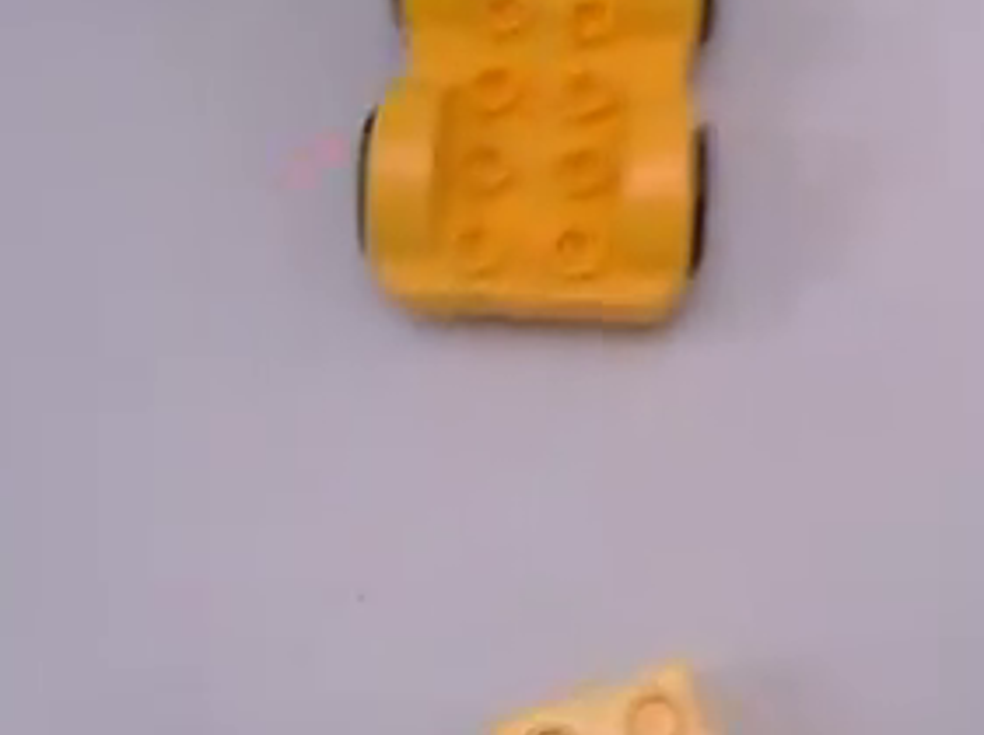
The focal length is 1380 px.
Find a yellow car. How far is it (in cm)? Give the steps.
Position in the image: (537, 141)
Edges: (397, 81), (691, 94)
Apparent size = sqrt((691 - 397)^2 + (94 - 81)^2) = 294 px
Real size ≈ 5.2 cm
Distance = focal length * real size / apparent size = 1380 * 5.2 / 294 = 24.4 cm
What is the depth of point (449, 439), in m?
0.243
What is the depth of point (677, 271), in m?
0.234
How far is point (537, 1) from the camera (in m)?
0.256
